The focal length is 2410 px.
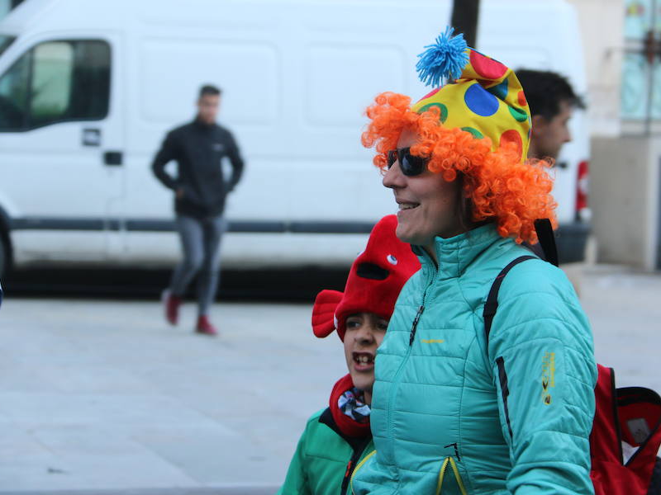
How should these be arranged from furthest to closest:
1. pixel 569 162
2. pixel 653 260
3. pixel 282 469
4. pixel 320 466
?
pixel 653 260 → pixel 569 162 → pixel 282 469 → pixel 320 466

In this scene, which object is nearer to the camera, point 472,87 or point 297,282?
point 472,87

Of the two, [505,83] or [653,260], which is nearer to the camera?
[505,83]

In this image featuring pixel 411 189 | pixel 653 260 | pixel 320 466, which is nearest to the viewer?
pixel 411 189

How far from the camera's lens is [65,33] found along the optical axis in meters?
20.4

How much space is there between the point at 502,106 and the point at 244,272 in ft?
62.1

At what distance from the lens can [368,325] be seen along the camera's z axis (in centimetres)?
538

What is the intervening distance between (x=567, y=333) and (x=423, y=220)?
623 mm

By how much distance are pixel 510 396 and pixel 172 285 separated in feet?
46.7

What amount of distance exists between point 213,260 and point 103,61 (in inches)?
129

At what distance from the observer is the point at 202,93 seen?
58.2 ft

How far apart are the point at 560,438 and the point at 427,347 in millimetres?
482

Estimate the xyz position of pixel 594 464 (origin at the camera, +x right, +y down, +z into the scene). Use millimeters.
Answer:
(447, 369, 4092)

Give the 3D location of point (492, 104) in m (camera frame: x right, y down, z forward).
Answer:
(0.29, -0.25, 4.27)

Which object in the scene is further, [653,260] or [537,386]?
[653,260]

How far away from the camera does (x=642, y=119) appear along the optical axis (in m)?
33.0

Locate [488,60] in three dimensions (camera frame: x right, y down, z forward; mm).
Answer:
(285, -337, 4349)

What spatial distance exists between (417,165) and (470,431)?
24.1 inches

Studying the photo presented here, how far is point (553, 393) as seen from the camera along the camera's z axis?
362 cm

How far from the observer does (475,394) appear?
3874mm

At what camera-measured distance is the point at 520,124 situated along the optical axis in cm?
432

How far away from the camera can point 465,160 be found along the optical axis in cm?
411

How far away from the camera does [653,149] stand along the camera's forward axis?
30.4 metres
